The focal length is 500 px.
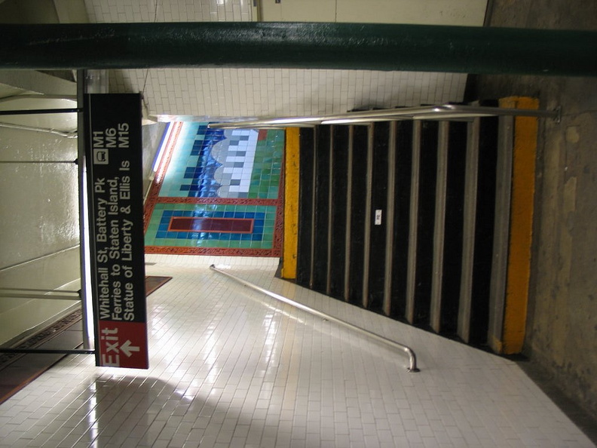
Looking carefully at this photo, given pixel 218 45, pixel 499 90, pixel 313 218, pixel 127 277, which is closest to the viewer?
pixel 218 45

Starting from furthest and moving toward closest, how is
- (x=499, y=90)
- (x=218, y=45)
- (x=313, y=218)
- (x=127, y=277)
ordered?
1. (x=313, y=218)
2. (x=499, y=90)
3. (x=127, y=277)
4. (x=218, y=45)

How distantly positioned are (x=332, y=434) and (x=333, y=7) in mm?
3722

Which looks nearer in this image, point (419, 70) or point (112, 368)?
point (419, 70)

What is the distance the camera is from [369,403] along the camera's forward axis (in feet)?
10.9

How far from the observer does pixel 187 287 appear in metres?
6.32

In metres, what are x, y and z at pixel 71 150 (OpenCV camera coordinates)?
(-2.41, -0.78, 5.28)

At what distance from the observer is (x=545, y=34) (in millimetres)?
2283

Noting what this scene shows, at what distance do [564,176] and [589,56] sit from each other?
148cm

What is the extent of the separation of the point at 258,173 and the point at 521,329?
19.0 ft

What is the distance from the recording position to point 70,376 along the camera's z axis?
370 centimetres

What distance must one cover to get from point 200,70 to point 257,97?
645 mm

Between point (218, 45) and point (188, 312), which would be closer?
point (218, 45)

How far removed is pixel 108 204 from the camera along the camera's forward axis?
3.36 meters

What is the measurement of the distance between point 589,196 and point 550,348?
1210mm

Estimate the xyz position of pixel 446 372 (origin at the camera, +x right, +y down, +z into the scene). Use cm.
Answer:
(115, 115, 384)

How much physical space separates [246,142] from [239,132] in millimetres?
422

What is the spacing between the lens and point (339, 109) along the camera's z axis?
17.9ft

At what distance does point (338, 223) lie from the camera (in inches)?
236

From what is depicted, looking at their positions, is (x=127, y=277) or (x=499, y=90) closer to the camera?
(x=127, y=277)

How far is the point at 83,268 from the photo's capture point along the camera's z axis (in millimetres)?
3635

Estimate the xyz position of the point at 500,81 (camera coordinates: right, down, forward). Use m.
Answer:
(1.90, -1.34, 4.66)

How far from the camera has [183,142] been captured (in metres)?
9.89
